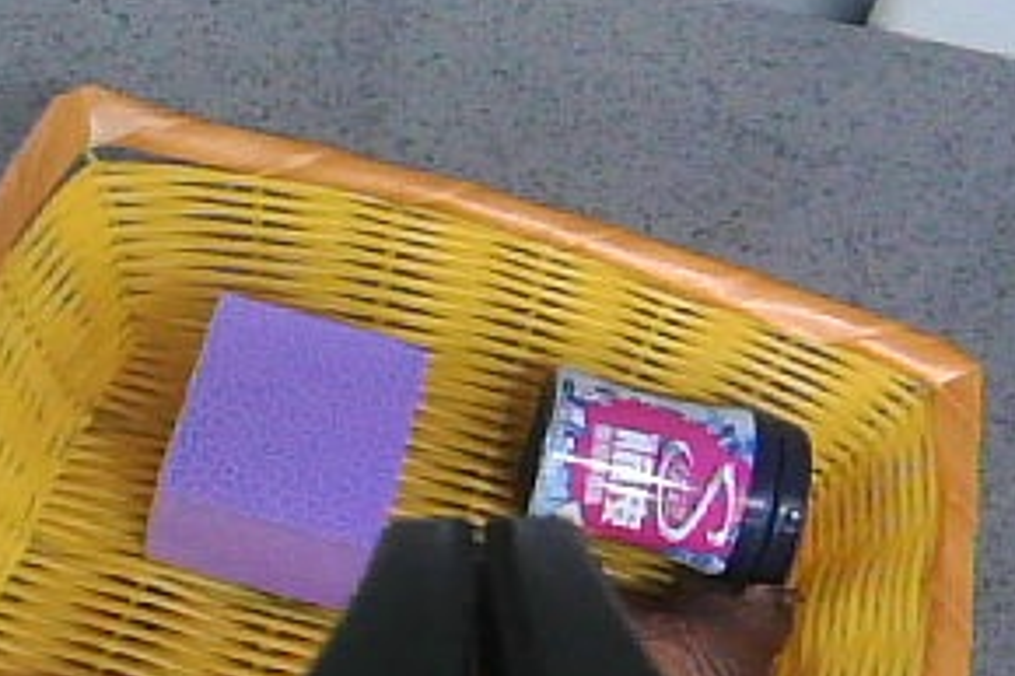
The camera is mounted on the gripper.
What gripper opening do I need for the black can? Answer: 4.2 cm
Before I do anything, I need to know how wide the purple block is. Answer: 5.8 cm
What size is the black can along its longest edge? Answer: 8.1 cm
